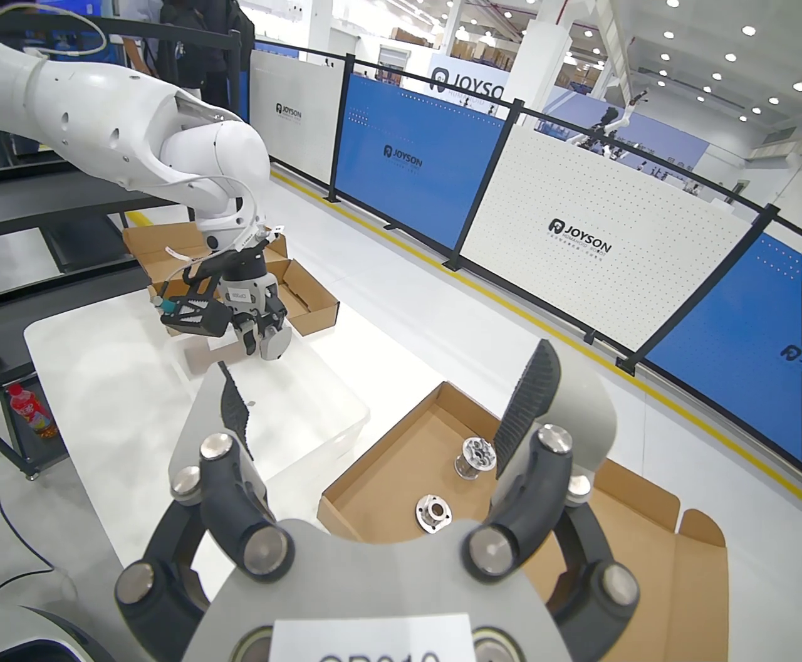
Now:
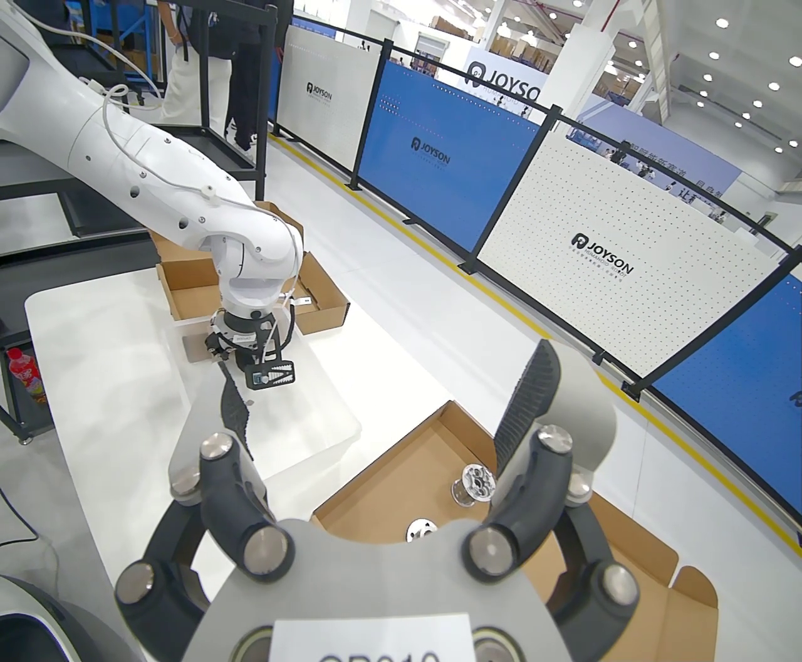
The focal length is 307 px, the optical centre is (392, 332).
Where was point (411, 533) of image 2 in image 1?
[419, 508]
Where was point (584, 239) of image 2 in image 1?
[560, 224]
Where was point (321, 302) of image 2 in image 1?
[311, 305]
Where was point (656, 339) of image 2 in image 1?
[642, 312]
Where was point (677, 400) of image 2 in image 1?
[671, 369]
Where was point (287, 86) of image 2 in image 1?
[256, 108]
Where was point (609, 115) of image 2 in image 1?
[574, 104]
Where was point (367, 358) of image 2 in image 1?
[361, 353]
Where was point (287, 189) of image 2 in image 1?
[267, 207]
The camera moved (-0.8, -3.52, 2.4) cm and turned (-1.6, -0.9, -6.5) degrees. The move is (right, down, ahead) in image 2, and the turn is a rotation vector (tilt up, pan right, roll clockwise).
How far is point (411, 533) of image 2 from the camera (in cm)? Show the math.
Match in image 1: (419, 508)
Lens distortion: small
Without the rotation = (419, 508) rotated by (1.6, 0.9, 6.5) degrees = (404, 499)
Parallax in y = 499 − 533 = -34 px
Pixels from centre = 499 − 332 = 167 px
Depth = (focal length × move down − pixels from centre × move ahead) ÷ parallax = (307 × (-3.52) − 167 × 2.4) ÷ (-34) = (-1080.64 − 400.8) ÷ (-34) = -1481.44 ÷ (-34) = 43.6 cm
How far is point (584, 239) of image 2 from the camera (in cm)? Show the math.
Match in image 1: (560, 224)
Lens distortion: too large to triangulate
Depth by eye ≈ 167.0 cm
